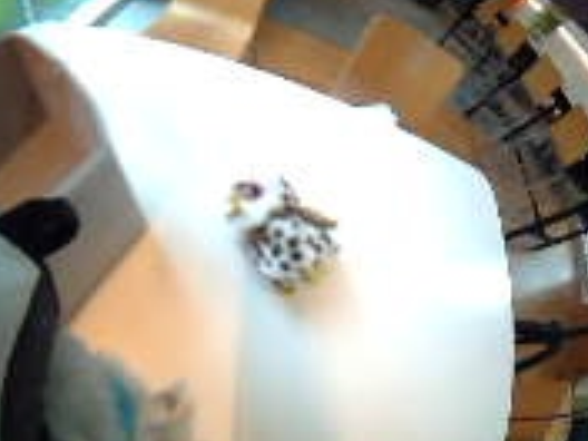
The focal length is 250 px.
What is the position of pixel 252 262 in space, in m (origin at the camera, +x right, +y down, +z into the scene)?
(-0.052, 0.052, 0.308)

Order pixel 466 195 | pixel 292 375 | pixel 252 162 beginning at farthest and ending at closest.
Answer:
1. pixel 466 195
2. pixel 252 162
3. pixel 292 375

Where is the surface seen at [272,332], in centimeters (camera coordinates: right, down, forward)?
(-2.6, 13.5, 28.7)

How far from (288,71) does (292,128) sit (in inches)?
52.94

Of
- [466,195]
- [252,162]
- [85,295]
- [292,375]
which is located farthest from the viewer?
[466,195]

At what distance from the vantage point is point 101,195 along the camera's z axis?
155 mm

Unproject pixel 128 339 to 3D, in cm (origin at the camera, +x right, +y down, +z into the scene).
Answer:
(-18.0, 12.8, 22.6)

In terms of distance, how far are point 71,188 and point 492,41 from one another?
13.860 feet

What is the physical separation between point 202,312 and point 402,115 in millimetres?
944

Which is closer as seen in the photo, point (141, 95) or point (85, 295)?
point (85, 295)

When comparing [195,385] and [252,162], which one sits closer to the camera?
[195,385]

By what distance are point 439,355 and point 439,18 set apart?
5225 mm

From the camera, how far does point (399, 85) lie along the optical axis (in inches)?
29.93

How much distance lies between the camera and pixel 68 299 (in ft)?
0.59

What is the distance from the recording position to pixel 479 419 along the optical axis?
1.104ft

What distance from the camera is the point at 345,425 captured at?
27.0cm

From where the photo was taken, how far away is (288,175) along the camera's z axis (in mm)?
367

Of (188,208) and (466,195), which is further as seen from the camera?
(466,195)

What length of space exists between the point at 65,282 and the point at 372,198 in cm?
42.0

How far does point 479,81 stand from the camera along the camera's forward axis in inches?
98.11

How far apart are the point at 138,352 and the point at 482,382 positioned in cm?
59.8

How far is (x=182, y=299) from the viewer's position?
0.26 meters

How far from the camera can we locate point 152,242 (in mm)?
270
